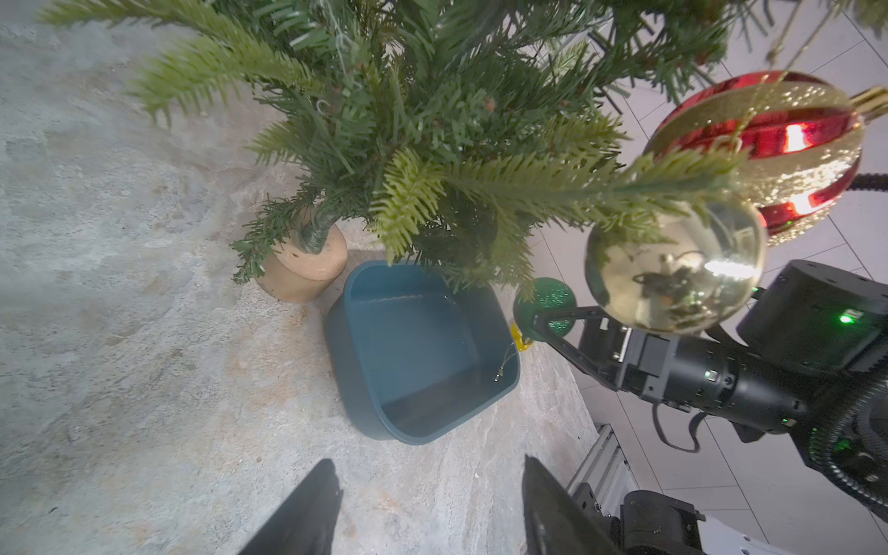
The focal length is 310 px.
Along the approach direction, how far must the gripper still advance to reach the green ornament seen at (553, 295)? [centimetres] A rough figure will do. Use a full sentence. Only counting the approach direction, the green ornament seen at (553, 295) is forward of the fingertip plane by 19 cm.
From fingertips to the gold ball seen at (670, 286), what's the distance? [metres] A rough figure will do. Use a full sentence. Measured from the fingertips, the gold ball seen at (670, 286) is 0.10 m away.
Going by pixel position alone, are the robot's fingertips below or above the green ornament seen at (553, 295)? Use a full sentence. The robot's fingertips appear below the green ornament seen at (553, 295) in the camera image.
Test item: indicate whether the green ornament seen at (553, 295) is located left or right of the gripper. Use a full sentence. Relative to my fingers, the green ornament seen at (553, 295) is on my right.
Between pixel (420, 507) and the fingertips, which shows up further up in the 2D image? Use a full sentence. In the 2D image, the fingertips appear further up.
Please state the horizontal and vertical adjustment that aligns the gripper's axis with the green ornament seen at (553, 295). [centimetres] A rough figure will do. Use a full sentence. To line the gripper up with the green ornament seen at (553, 295) in its own frame, it should move 11 cm to the right and 5 cm down.
